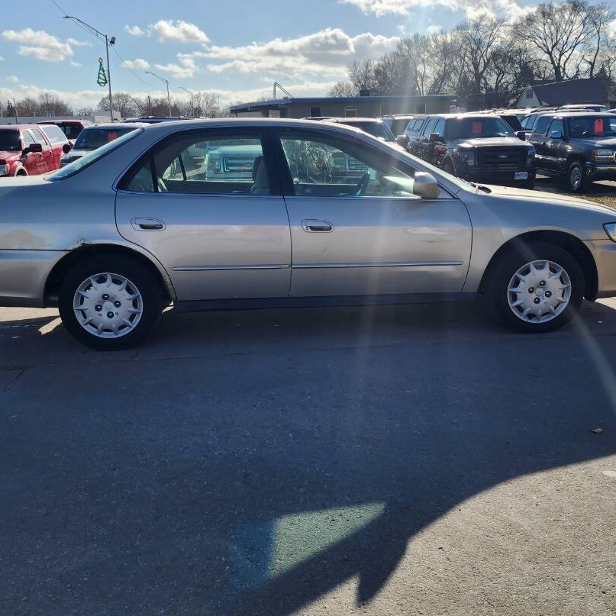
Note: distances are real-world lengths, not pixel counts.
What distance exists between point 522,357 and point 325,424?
1.81 meters

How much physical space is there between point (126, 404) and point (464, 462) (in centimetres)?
212

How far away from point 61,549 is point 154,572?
45 centimetres

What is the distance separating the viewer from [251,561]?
8.94 ft

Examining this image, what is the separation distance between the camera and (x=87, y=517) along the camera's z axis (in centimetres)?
305

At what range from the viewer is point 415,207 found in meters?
5.14

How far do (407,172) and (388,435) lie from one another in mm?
2316

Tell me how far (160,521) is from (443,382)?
2.19 metres

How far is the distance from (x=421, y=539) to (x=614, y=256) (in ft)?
11.4

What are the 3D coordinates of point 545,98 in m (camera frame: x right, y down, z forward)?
(25.08, -22.17, 69.48)

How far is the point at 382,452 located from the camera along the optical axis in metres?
3.58

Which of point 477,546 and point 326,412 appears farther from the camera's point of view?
point 326,412

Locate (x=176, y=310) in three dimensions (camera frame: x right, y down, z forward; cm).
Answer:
(-102, 2, 517)

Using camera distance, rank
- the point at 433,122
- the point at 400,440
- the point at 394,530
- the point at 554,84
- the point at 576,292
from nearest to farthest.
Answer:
the point at 394,530, the point at 400,440, the point at 576,292, the point at 433,122, the point at 554,84

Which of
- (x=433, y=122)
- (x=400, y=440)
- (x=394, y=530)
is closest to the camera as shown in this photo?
(x=394, y=530)

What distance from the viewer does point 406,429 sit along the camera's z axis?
3.83 metres

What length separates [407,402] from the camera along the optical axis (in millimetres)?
4179

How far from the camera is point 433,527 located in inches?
115

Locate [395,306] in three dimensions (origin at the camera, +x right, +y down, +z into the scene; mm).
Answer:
(842, -16, 6379)

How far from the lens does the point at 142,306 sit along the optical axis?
5.05 m

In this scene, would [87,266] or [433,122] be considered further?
[433,122]

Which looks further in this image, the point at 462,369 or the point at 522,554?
the point at 462,369

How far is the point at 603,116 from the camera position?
1638 cm
